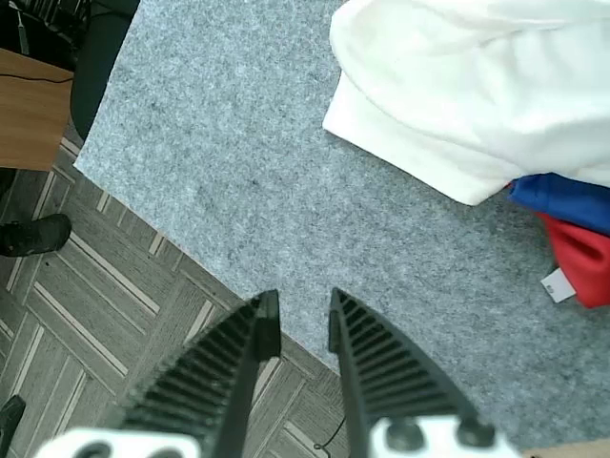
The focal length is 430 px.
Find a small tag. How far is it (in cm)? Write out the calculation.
Location: (556, 283)
Edge pixels: (550, 274), (566, 298)
Apparent size = √((566 − 550)² + (298 − 274)²) = 29 px
Physical size ≈ 1.5 cm
Distance from the camera = focal length × physical size / apparent size = 430 × 1.5 / 29 = 22.2 cm
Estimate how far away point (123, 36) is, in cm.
76.3
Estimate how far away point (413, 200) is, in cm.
26.4
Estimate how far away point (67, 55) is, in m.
1.39
